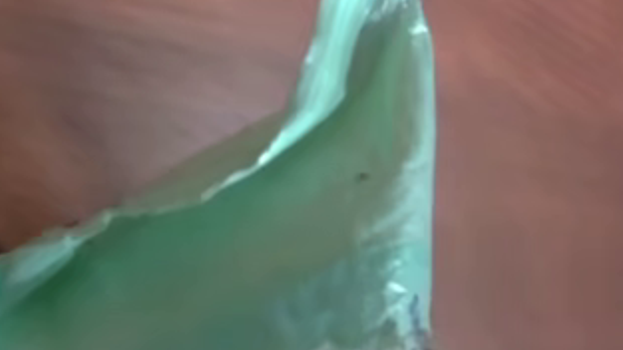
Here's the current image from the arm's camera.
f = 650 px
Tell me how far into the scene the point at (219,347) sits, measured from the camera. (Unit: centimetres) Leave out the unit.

7.8

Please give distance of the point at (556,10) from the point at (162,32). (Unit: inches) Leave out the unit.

4.8

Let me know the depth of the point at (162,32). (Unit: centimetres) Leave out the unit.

11.4

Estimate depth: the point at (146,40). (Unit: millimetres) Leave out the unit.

112

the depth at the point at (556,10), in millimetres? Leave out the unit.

191

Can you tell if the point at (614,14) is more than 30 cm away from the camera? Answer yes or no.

No

